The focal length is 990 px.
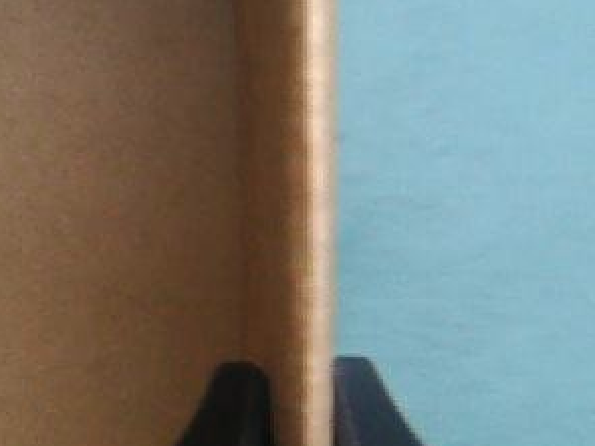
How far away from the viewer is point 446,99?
0.25 m

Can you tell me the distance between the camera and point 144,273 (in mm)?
188

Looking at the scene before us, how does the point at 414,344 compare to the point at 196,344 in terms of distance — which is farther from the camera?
the point at 414,344

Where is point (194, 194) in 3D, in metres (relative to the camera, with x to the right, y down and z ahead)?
(-0.019, -0.005, 0.186)

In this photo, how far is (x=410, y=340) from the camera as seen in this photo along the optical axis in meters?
0.26

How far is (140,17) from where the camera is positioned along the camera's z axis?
18.0 cm

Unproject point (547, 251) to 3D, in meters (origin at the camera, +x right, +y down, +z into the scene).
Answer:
(0.065, 0.007, 0.262)

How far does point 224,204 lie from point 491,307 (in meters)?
0.10

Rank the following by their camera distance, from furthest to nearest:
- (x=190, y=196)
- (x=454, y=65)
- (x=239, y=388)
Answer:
(x=454, y=65) → (x=190, y=196) → (x=239, y=388)

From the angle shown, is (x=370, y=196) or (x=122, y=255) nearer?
(x=122, y=255)

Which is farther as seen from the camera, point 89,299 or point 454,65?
point 454,65

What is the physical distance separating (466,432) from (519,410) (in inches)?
0.59

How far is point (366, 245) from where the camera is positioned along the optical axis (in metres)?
0.26

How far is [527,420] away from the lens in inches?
10.44

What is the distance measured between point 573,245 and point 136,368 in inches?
5.02

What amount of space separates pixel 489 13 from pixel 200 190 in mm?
106

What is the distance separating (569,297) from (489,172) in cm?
4.0

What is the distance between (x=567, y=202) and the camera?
262 millimetres

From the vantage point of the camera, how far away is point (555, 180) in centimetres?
26.1

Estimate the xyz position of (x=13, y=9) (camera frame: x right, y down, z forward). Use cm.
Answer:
(-5.2, -3.9, 17.9)

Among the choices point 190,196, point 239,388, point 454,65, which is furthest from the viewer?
point 454,65

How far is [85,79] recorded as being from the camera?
0.596 feet

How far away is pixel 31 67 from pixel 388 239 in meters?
0.11
